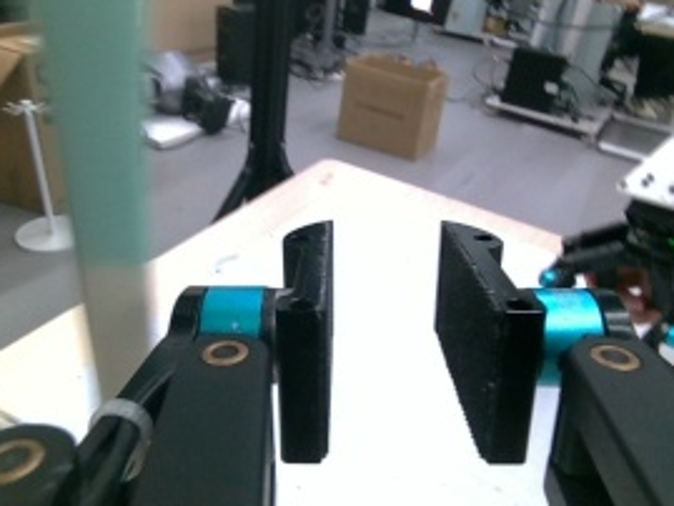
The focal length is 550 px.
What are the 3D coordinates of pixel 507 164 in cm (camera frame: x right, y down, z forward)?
(80.9, -42.3, 257.9)

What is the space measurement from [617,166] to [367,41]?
2481 millimetres

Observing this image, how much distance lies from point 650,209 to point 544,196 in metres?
2.006

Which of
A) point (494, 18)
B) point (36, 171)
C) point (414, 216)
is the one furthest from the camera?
point (494, 18)

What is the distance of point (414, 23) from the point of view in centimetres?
493.6

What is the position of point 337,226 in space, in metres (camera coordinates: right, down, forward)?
(0.000, -0.033, 0.682)

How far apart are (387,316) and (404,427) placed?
135 mm

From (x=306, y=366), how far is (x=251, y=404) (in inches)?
0.71

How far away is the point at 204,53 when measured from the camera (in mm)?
3394

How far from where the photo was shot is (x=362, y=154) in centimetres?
249.8

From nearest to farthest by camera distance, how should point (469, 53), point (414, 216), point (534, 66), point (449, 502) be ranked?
point (449, 502) → point (414, 216) → point (534, 66) → point (469, 53)

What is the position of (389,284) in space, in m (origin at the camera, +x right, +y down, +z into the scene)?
(0.057, 0.034, 0.593)

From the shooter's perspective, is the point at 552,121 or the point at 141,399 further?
the point at 552,121

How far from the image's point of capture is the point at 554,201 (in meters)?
2.285

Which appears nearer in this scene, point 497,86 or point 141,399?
point 141,399

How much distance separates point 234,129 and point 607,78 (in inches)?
100.25

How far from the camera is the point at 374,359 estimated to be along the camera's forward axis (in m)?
0.493

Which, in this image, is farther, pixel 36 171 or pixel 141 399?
pixel 36 171

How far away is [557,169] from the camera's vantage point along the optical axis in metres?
2.595

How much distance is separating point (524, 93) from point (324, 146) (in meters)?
1.318

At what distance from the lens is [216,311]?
0.080 m

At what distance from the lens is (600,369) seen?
0.068 m

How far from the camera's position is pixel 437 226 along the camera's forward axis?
713 millimetres
